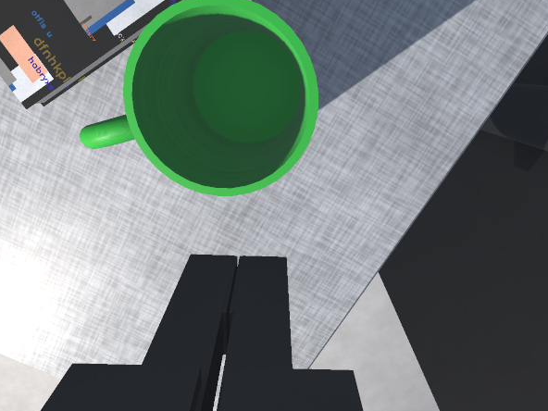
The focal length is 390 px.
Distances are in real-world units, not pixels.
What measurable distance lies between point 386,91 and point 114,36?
5.75 inches

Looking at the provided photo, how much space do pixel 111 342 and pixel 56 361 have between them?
47mm

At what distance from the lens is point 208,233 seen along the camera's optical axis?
0.824ft

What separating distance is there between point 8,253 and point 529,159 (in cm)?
66.8

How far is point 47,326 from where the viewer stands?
10.97 inches

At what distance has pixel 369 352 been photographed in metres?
1.039

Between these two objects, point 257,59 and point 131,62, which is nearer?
point 131,62

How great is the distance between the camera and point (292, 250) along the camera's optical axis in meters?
0.253

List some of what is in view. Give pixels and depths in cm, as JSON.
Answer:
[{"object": "mug", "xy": [216, 96], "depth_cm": 21.9}]

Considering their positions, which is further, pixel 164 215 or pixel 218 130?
pixel 164 215

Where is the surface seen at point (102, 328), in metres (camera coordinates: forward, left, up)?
(0.278, 0.120, -0.086)

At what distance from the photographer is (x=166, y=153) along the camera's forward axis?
0.148 metres

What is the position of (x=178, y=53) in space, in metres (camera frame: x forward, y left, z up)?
(0.168, 0.041, 0.065)

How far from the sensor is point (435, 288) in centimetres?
66.4

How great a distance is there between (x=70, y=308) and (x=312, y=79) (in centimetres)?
23.8

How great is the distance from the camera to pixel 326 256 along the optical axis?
9.99 inches

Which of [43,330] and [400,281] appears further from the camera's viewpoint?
[400,281]

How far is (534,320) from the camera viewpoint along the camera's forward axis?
46.0cm
